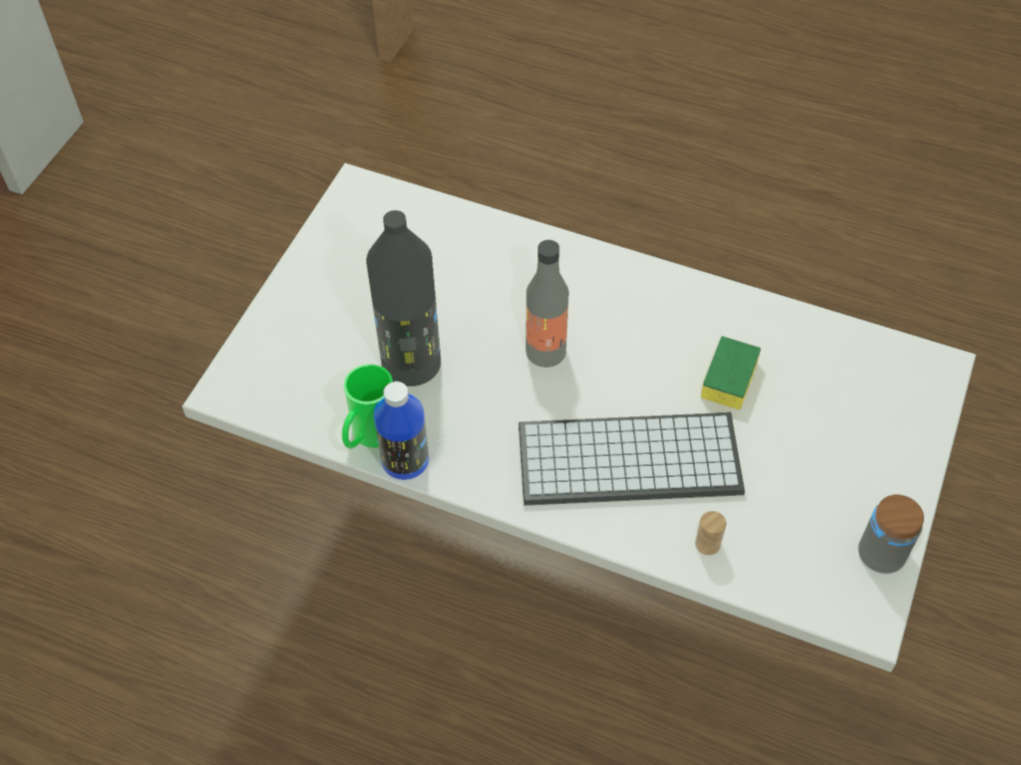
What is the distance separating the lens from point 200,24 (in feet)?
11.324

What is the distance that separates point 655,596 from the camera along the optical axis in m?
2.496

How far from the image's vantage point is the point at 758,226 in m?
3.032

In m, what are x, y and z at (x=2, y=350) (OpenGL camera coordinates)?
(-1.106, 0.071, -2.841)

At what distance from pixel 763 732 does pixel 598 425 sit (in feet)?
2.742

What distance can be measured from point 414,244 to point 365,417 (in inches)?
9.84

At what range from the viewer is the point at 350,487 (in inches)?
103.84

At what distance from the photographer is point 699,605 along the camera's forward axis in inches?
97.81

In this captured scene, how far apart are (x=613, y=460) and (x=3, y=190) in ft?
6.470

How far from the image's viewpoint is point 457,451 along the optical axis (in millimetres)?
1821

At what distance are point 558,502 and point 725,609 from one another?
0.855 feet

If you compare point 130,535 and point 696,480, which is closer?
point 696,480

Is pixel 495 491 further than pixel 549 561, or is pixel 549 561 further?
pixel 549 561

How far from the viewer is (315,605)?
2490mm

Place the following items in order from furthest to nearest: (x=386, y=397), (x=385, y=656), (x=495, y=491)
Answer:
1. (x=385, y=656)
2. (x=495, y=491)
3. (x=386, y=397)

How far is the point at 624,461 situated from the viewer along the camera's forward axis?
1.794 meters

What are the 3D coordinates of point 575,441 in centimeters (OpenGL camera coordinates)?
(9.1, -8.2, -180.9)
